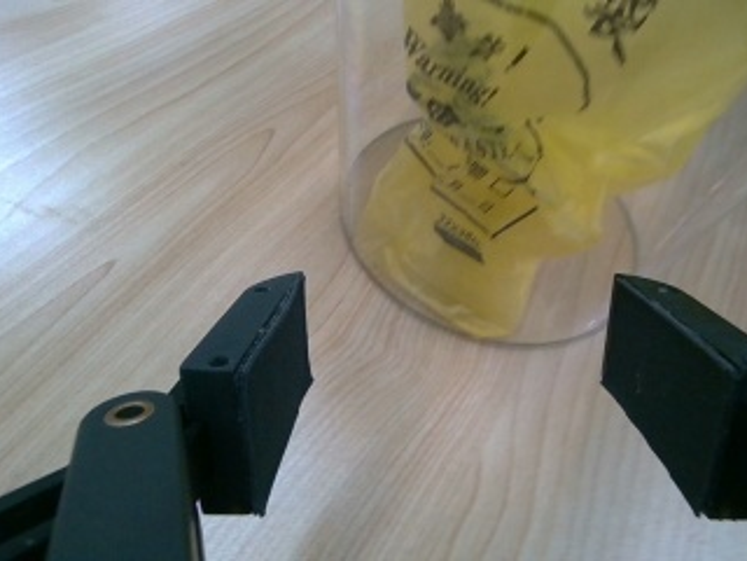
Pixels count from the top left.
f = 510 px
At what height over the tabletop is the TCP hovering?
The fingertips are 7.3 centimetres off the tabletop.
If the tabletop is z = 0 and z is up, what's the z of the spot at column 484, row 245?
Relative to the tabletop, the height of the spot at column 484, row 245 is 3.7 centimetres.
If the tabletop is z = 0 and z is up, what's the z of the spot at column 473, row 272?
Measured up from the tabletop, the spot at column 473, row 272 is at 2.3 centimetres.
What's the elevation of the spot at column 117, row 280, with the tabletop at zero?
Measured up from the tabletop, the spot at column 117, row 280 is at 0.0 centimetres.
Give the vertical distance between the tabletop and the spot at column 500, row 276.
The spot at column 500, row 276 is 2.6 centimetres above the tabletop.
